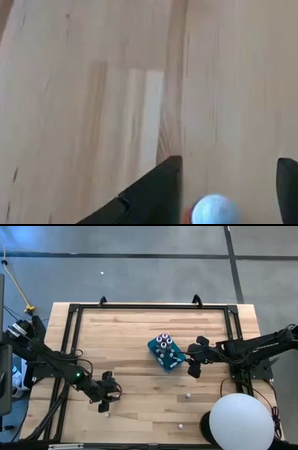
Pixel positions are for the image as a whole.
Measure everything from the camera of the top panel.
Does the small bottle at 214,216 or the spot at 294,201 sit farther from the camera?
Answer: the small bottle at 214,216
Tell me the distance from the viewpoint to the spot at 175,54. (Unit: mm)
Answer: 189 mm
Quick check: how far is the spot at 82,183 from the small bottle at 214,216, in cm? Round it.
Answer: 7 cm
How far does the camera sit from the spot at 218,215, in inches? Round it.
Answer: 5 in
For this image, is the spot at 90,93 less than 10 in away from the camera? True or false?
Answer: true
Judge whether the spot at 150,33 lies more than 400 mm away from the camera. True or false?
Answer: false
